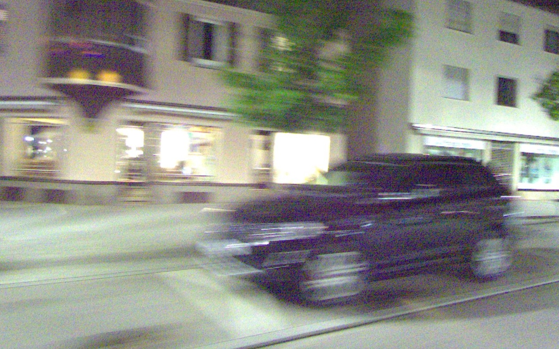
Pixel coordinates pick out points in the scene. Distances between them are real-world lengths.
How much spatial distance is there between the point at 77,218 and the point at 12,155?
19.8 ft

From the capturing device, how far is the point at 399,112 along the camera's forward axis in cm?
1900

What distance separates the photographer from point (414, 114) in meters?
18.7

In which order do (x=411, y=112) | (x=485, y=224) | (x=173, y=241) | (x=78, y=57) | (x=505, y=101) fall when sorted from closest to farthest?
(x=485, y=224) < (x=173, y=241) < (x=78, y=57) < (x=411, y=112) < (x=505, y=101)

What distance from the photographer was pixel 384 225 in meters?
5.05

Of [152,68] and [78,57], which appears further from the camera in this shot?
[152,68]

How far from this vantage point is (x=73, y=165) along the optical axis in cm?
1256

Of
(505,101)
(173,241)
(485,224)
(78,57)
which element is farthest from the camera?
(505,101)

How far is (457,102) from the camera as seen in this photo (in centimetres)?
1989

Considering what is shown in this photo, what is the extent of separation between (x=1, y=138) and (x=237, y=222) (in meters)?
11.7

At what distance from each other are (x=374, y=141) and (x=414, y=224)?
50.7ft

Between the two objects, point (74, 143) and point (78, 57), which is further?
point (74, 143)

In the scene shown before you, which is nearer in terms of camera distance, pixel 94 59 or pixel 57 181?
pixel 94 59

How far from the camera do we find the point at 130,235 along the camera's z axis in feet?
24.3

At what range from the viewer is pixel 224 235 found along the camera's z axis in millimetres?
4729

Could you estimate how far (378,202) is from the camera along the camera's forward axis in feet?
16.6

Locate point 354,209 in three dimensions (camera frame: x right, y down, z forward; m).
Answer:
(0.83, 0.37, 4.91)

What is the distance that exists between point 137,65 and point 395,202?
392 inches

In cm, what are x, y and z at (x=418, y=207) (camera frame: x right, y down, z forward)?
(167, 39, 533)

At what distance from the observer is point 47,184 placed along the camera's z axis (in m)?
12.7

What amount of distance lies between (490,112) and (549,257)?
14.8 m

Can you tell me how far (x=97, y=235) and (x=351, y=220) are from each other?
4.73 m

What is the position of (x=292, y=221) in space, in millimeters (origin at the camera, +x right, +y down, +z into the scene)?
(129, 482, 4619)
